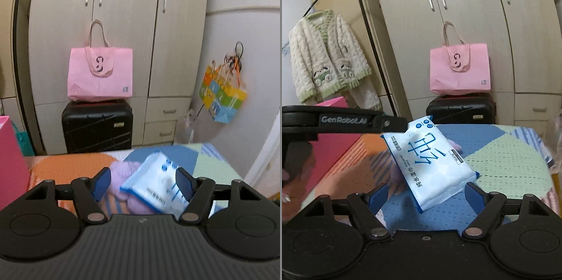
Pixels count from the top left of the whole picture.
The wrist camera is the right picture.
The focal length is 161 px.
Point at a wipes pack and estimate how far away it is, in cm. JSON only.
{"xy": [428, 164], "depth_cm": 18.8}
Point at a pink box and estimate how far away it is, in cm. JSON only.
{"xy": [329, 138], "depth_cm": 28.6}
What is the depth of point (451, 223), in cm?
15.3
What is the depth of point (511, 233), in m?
0.049
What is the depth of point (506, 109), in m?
0.889
